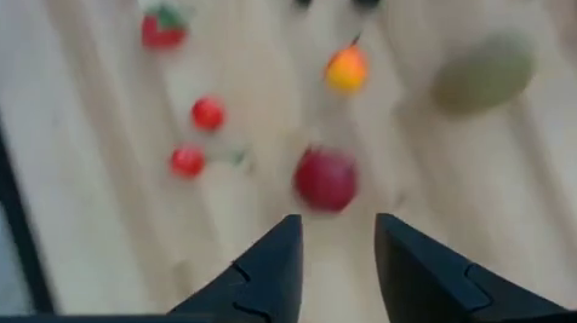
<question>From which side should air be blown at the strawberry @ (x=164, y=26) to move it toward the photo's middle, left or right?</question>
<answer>Left.</answer>
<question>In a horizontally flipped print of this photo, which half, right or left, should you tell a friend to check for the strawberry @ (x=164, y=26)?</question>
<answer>Right.</answer>
